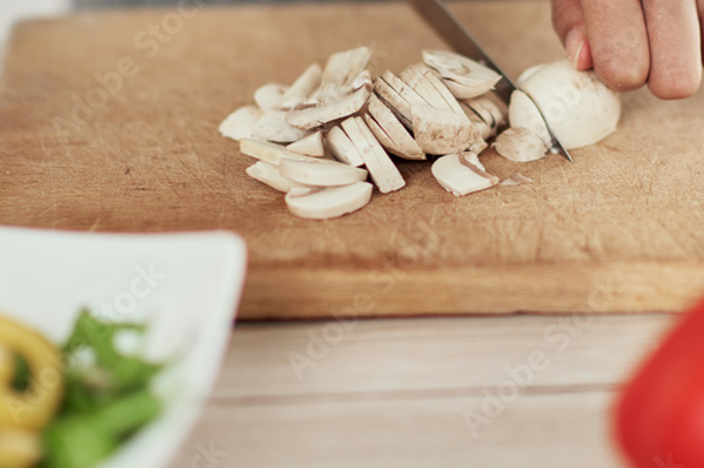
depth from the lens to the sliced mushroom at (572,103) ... 609mm
